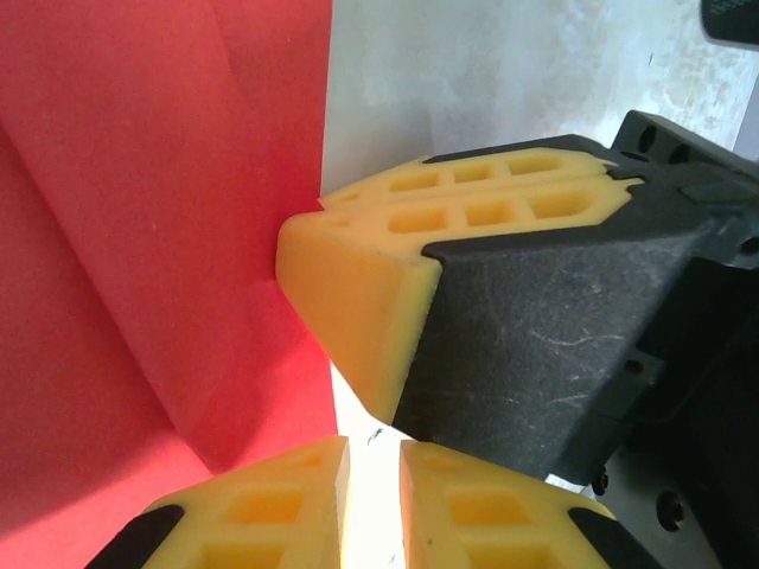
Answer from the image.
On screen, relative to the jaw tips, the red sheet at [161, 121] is higher.
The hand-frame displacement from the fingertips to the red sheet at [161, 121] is 3.4 cm left, 6.3 cm up and 0.8 cm forward.
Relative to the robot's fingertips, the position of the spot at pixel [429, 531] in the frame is lower.
